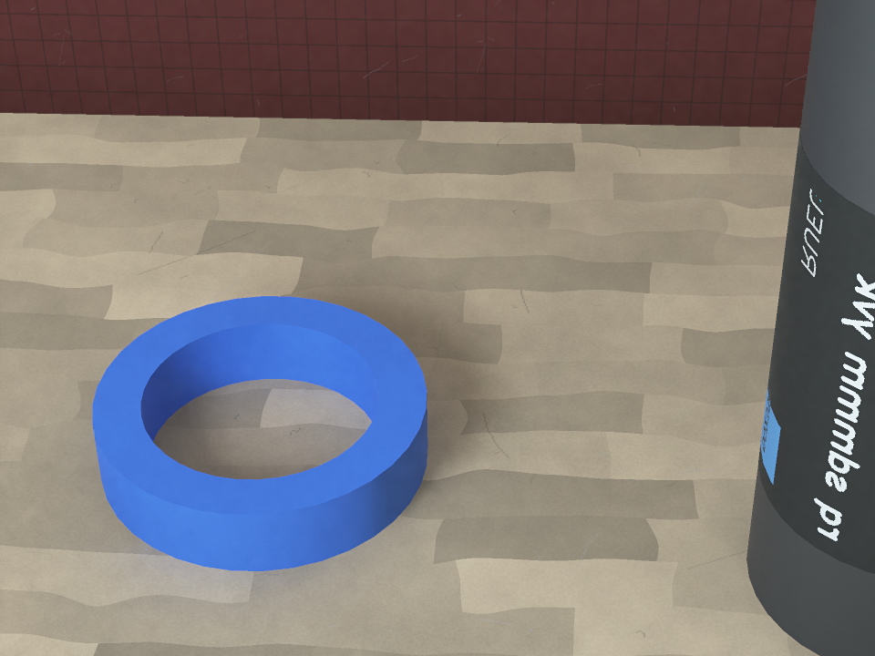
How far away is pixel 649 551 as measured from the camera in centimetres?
60.4

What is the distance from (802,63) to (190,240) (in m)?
0.464

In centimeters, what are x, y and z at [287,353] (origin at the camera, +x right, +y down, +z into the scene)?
(-5.1, 0.9, 66.2)

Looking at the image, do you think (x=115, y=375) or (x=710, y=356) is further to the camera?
(x=710, y=356)

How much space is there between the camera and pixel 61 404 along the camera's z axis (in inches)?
26.00

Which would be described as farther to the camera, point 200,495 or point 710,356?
point 710,356

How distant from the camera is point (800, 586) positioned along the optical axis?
56.1cm

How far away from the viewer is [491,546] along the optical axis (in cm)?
60.6

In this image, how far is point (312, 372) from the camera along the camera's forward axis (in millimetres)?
664

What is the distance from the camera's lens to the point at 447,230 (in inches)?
29.01

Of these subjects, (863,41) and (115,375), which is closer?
(863,41)

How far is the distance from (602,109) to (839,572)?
0.585 m

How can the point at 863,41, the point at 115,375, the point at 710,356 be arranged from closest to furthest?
the point at 863,41, the point at 115,375, the point at 710,356

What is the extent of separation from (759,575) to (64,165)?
1.111 feet

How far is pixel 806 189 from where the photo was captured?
1.635ft

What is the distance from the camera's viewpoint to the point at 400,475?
608mm

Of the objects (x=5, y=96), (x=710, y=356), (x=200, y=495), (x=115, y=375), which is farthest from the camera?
(x=5, y=96)

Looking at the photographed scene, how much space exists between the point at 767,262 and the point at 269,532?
0.761 ft

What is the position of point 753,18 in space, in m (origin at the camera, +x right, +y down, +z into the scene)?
(0.171, -0.167, 1.059)

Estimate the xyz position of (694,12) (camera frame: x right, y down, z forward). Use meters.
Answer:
(0.139, -0.171, 1.058)

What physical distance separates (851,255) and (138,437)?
0.238 meters

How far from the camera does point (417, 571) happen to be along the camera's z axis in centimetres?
59.8

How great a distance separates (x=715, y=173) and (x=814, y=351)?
0.848 ft
